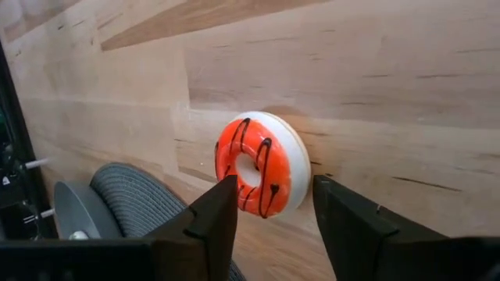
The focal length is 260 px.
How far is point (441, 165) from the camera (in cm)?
9.1
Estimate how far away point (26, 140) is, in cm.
49.2
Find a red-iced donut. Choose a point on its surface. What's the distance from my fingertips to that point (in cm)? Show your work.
Where the fingertips would meet: at (278, 184), depth ≈ 10.9 cm
Red-iced donut: at (262, 163), depth ≈ 11.1 cm
Ahead = object depth - fingertip depth = 11.1 - 10.9 = 0.2 cm
Right of the fingertips ≈ -0.7 cm
Down from the fingertips ≈ -0.9 cm
Distance = sqrt(ahead^2 + right^2 + down^2) = sqrt(0.2^2 + (-0.7)^2 + (-0.9)^2) = 1.2 cm
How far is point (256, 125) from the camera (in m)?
0.113
